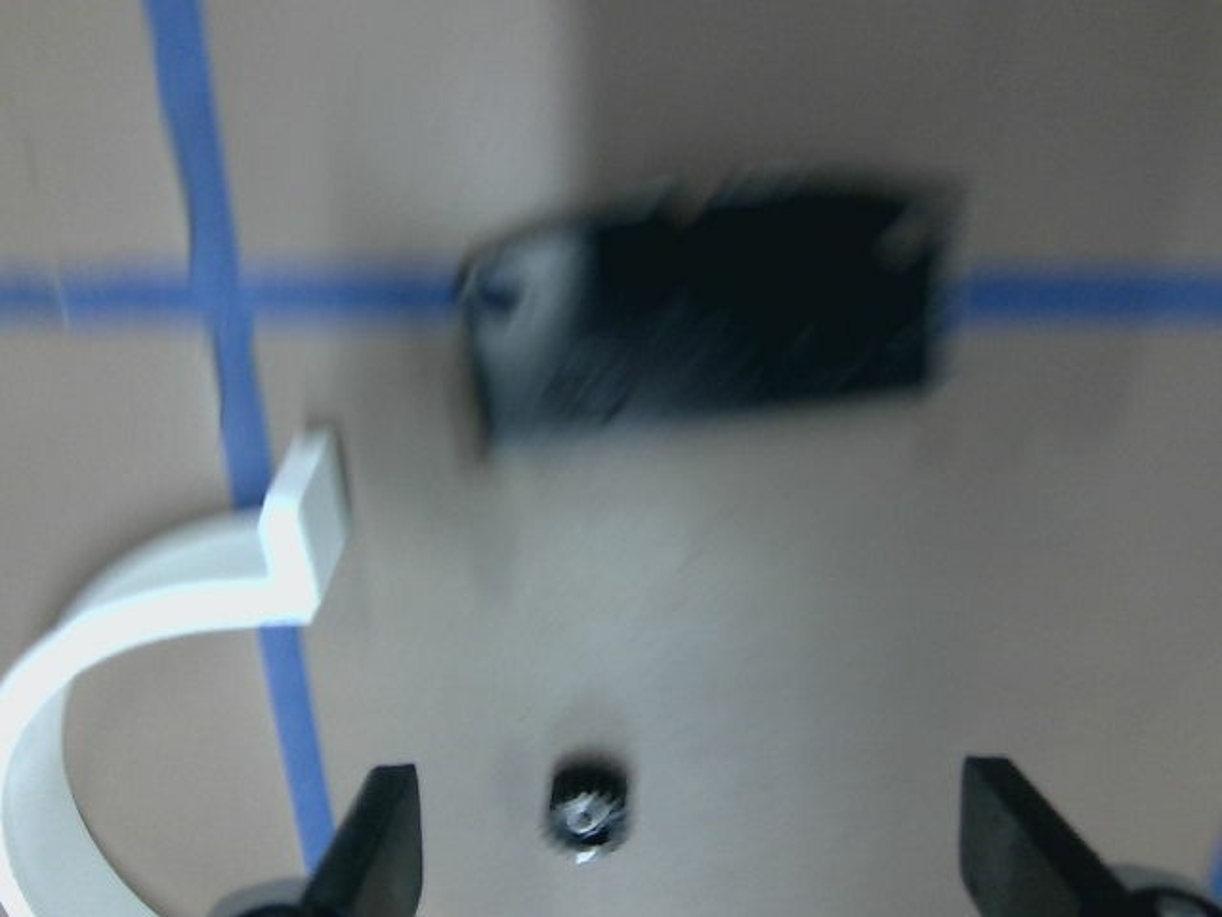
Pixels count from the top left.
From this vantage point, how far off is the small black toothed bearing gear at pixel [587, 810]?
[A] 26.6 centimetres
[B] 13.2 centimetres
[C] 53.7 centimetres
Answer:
A
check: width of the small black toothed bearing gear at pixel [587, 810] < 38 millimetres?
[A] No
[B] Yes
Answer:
B
